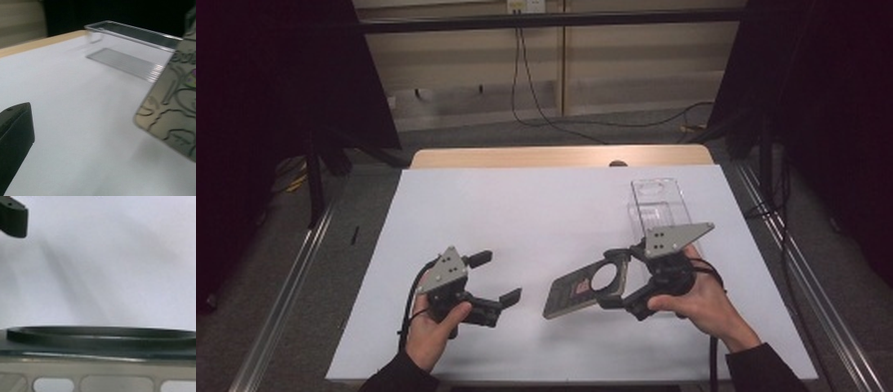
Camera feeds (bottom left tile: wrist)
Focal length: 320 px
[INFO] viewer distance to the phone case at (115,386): 6.8cm
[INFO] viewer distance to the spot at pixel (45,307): 30.8cm
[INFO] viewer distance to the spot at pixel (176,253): 35.5cm
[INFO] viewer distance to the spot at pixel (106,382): 6.7cm
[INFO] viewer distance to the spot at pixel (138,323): 28.4cm
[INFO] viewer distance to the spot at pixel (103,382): 6.7cm
